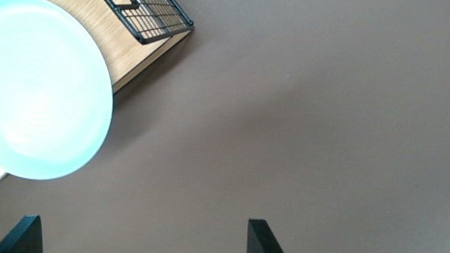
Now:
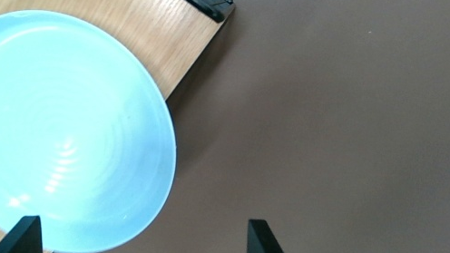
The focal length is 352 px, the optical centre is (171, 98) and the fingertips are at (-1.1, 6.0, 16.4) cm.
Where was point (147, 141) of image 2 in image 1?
[93, 109]
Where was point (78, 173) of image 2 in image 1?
[38, 120]
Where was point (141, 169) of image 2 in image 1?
[84, 128]
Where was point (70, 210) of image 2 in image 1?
[26, 146]
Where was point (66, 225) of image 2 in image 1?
[21, 156]
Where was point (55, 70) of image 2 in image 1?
[41, 42]
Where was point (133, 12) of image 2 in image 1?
[106, 17]
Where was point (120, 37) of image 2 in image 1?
[92, 32]
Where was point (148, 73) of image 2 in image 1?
[105, 62]
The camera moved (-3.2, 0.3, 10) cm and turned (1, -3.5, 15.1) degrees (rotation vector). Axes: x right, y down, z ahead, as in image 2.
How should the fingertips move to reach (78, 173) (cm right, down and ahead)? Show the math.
Match in image 1: (38, 120)
Lens distortion: small
Without the rotation = (38, 120) rotated by (-1, 3.5, -15.1) degrees = (72, 156)
Disparity in y = 156 - 173 = -17 px
Pixels from centre = 156 - 98 = 58 px
Depth = (focal length * move down - pixels from centre * move ahead) / disparity = (352 * 0.3 - 58 * 10) / (-17) = (105.6 - 580) / (-17) = -474.4 / (-17) = 27.9 cm
Right of the camera = (x - centre x) * depth / focal length = (78 - 171) * 27.9 / 352 = -7.4 cm
Down from the camera = (y - centre y) * depth / focal length = (173 - 98) * 27.9 / 352 = 5.9 cm
From the fingertips = (right, down, depth) - fingertips = (-7.4, 5.9, 27.9) - (-1.1, 6.0, 16.4) = (-6.3, -0.1, 11.5) cm
Between the fingers? no
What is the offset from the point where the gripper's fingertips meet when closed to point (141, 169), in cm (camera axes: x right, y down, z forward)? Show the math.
Match in image 1: (84, 128)
Lens distortion: small
Without the rotation = (84, 128) rotated by (-1, 3.5, -15.1) degrees = (118, 152)
Disparity in x = 118 - 141 = -23 px
Pixels from centre = 118 - 171 = -53 px
Depth = (focal length * move right - pixels from centre * move ahead) / disparity = (352 * (-3.2) - (-53) * 10) / (-23) = (-1126.4 - (-530)) / (-23) = -596.4 / (-23) = 25.9 cm
Right of the camera = (x - centre x) * depth / focal length = (141 - 171) * 25.9 / 352 = -2.2 cm
Down from the camera = (y - centre y) * depth / focal length = (169 - 98) * 25.9 / 352 = 5.2 cm
From the fingertips = (right, down, depth) - fingertips = (-2.2, 5.2, 25.9) - (-1.1, 6.0, 16.4) = (-1.1, -0.8, 9.5) cm
Between the fingers? no
